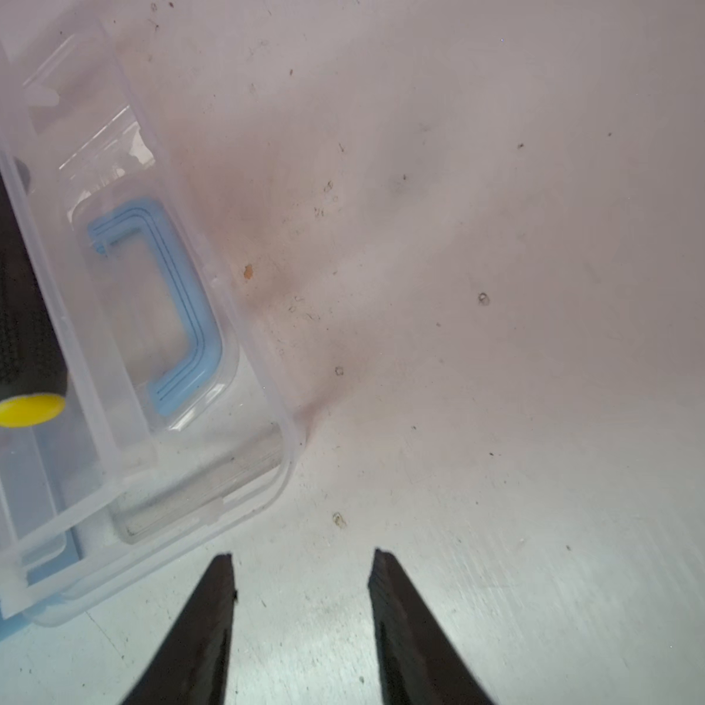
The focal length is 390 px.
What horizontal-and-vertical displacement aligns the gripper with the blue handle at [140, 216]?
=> left by 100 mm, up by 44 mm
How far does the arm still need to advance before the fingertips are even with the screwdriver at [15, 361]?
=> 41 mm
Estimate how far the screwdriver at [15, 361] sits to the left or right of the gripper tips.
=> left by 80 mm
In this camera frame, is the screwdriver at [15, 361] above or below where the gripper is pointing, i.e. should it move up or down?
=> up
